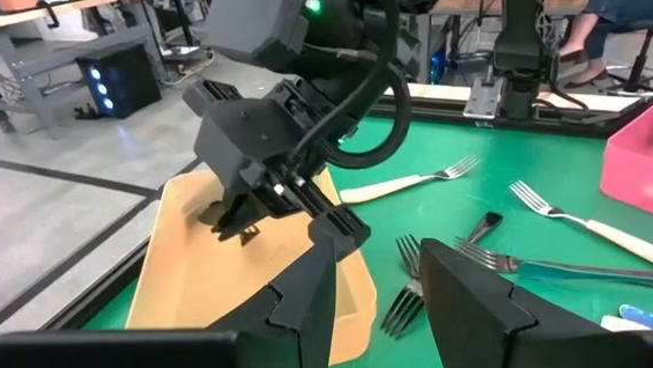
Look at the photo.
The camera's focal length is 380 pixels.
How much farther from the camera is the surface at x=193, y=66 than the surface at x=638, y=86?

By about 5.7 ft.

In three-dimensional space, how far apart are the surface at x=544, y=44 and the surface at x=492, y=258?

Close to 1.1 ft.

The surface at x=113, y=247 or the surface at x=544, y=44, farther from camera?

The surface at x=113, y=247 is the more distant one.

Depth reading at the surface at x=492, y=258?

The camera is 1.2 ft from the surface at x=492, y=258.

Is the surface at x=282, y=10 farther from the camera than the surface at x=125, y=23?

Nope.

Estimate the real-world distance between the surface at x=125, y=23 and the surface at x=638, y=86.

My estimate is 13.9 ft.

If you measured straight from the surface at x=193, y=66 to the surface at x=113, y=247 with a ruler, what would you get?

9.1 ft

